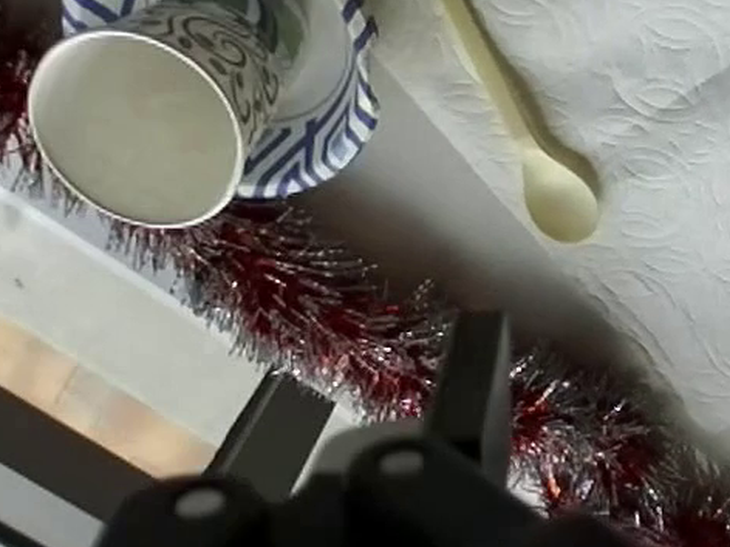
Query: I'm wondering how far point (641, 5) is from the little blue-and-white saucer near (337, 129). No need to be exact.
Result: approximately 0.15 metres
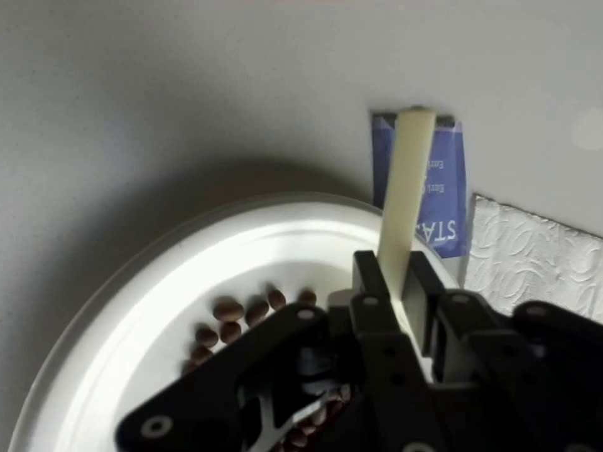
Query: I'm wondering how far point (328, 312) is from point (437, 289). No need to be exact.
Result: approximately 0.03 metres
